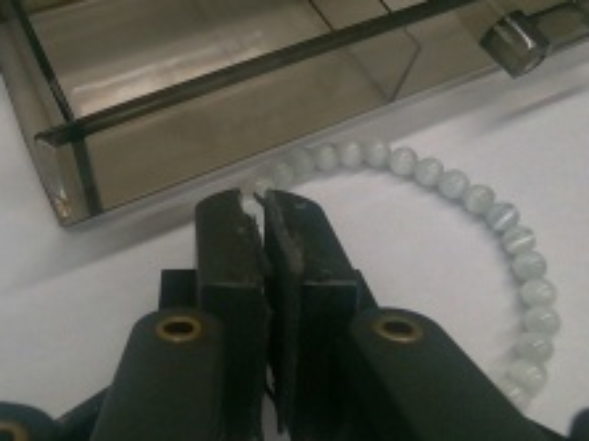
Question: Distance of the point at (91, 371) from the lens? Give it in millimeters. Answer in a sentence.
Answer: The point at (91, 371) lies at roughly 97 mm from the camera.

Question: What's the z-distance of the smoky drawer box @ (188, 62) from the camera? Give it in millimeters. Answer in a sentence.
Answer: Relative to the camera, the smoky drawer box @ (188, 62) sits at a depth of 138 mm.

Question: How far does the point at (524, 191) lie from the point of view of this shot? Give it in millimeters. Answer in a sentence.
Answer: The point at (524, 191) lies at roughly 135 mm from the camera.

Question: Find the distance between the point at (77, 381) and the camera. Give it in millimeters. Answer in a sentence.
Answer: Along the camera's viewing axis, the point at (77, 381) is 96 mm out.

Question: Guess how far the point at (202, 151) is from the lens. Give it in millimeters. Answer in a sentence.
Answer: Along the camera's viewing axis, the point at (202, 151) is 112 mm out.

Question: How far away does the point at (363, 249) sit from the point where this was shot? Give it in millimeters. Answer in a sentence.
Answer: The camera is separated from the point at (363, 249) by 120 mm.

